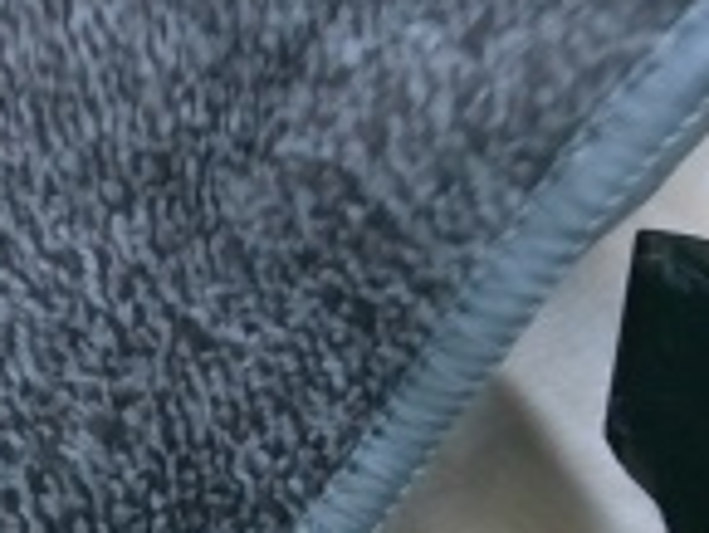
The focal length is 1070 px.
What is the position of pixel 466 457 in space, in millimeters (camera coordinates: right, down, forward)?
(11, 19, 115)

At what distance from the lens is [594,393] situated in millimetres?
120

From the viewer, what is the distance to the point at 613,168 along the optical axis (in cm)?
8.3

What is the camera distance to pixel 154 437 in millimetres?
87

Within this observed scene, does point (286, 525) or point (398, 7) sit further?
point (398, 7)

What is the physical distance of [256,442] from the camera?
0.088 meters

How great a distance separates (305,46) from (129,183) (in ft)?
0.066

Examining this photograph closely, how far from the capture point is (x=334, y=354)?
0.090 m

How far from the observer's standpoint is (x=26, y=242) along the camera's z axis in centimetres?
9.0

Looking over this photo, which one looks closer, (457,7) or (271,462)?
(271,462)

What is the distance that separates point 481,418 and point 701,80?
4.6 centimetres

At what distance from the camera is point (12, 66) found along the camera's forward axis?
93 millimetres

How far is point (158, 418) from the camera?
0.287ft

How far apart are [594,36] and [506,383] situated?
37mm

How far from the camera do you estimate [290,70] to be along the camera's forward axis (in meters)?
0.095

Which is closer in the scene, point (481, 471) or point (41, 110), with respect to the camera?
point (41, 110)

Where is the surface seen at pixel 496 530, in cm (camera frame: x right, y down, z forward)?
(1.3, 2.6, 11.3)

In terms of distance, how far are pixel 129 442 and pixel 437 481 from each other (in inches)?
1.49

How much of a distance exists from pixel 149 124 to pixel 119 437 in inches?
1.10

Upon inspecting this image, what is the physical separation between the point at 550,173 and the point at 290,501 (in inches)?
1.27

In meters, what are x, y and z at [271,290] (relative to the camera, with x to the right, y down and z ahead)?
(-0.007, 0.002, 0.091)
